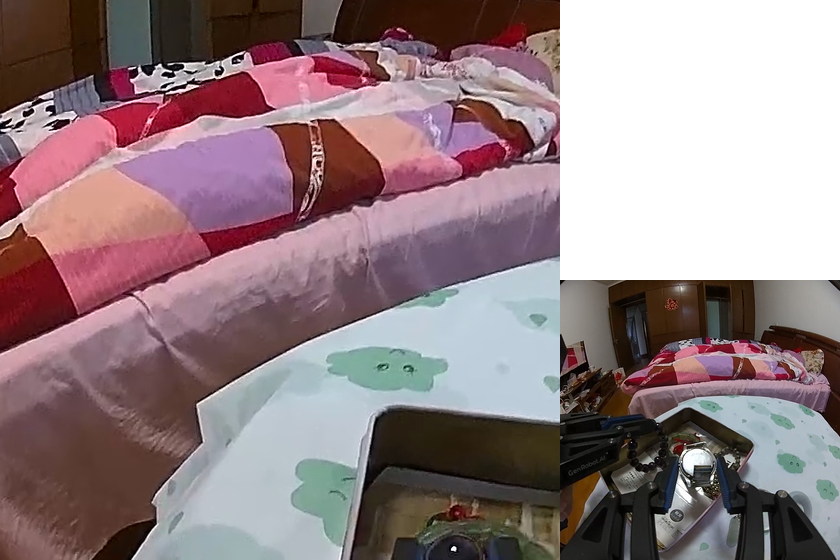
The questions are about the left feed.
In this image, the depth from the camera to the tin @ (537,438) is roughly 201 millimetres.
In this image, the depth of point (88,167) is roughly 918 millimetres.
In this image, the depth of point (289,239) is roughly 849 millimetres.
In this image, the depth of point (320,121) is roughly 1010 millimetres.
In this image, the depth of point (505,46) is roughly 1726 millimetres.
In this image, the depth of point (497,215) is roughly 999 millimetres.
